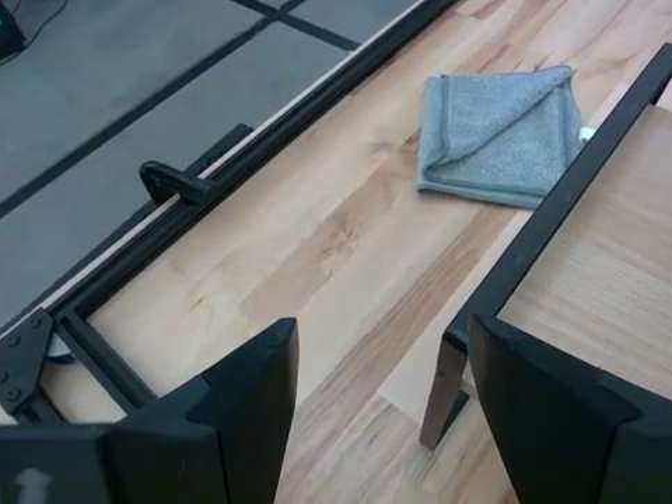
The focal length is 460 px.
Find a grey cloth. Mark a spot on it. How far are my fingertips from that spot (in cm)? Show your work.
Where the fingertips would meet: pixel (381, 335), depth ~ 11.0 cm
Grey cloth: pixel (500, 119), depth ~ 44.1 cm
Forward = object depth - fingertip depth = 44.1 - 11.0 = 33.1 cm
Right of the fingertips ~ 14.7 cm
Down from the fingertips ~ -15.2 cm
Distance = sqrt(forward**2 + right**2 + down**2) = sqrt(33.1**2 + 14.7**2 + (-15.2)**2) = 39.3 cm
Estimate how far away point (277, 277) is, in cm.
38.5
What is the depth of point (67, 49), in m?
2.138
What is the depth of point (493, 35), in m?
0.541
